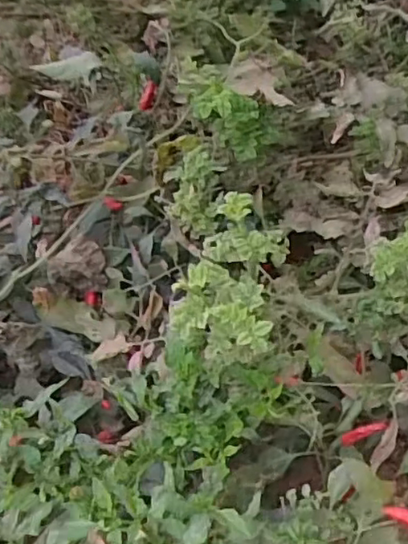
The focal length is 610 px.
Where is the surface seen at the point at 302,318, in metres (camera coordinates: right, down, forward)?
(0.084, 0.040, 0.516)

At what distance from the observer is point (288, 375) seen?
50.5 centimetres

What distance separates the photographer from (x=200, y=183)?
47.7 centimetres

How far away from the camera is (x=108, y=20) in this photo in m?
1.038

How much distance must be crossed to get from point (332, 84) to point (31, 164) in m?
0.588

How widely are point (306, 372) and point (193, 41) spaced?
51.9 centimetres

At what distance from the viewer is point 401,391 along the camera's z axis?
17.81 inches

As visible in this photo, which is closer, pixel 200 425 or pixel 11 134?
pixel 200 425

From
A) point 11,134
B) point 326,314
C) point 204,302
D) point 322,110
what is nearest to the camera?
point 204,302

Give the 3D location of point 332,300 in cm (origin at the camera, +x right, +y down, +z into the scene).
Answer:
(11.4, 2.5, 53.3)

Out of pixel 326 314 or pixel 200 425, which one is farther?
pixel 326 314

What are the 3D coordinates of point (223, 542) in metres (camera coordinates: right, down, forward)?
(0.011, 0.146, 0.336)

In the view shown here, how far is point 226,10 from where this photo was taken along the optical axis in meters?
0.927

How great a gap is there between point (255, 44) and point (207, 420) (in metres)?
0.530

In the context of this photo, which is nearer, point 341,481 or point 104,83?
point 341,481

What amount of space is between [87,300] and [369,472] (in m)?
0.324

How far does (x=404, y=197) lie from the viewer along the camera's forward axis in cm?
55.7

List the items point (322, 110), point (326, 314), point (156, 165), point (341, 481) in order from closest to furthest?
point (341, 481) → point (326, 314) → point (156, 165) → point (322, 110)

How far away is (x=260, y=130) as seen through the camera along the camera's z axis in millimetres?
549

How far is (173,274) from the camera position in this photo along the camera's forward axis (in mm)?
566

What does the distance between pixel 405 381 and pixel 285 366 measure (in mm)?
98

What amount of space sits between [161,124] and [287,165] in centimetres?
16.1

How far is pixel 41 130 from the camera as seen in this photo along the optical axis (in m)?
0.945
